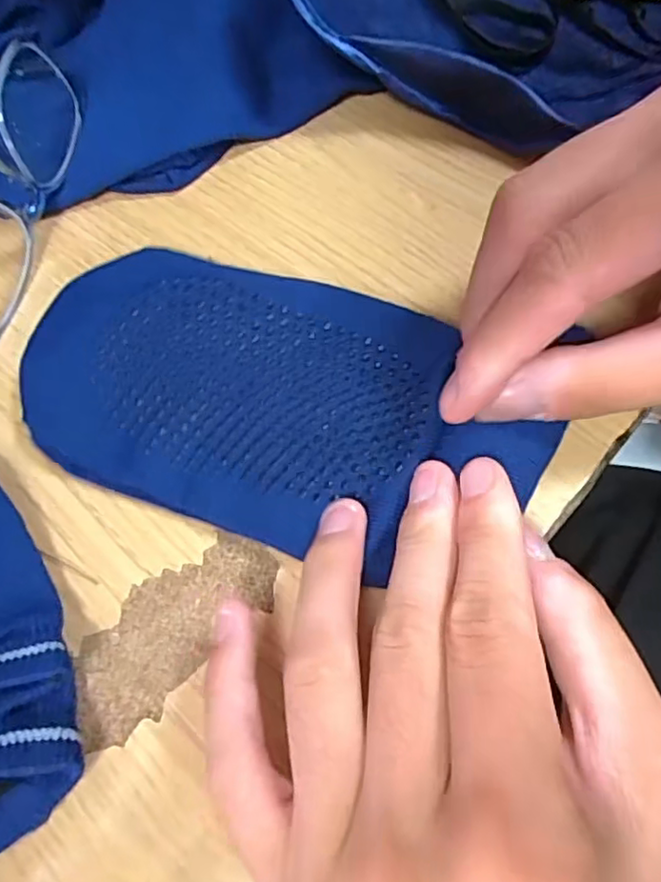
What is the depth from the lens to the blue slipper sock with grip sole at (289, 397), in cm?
19.0
